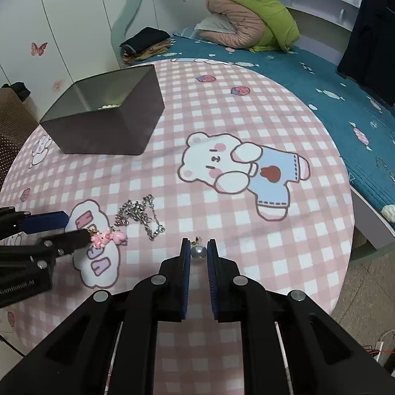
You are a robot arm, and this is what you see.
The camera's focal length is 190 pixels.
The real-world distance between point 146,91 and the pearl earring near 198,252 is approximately 17.0 centimeters.
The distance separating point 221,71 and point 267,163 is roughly 21.5 centimeters.
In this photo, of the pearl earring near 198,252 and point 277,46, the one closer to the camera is the pearl earring near 198,252.
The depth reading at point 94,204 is 17.6 centimeters.
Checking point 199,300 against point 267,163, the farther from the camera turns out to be point 267,163.
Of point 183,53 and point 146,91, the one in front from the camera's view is point 146,91.
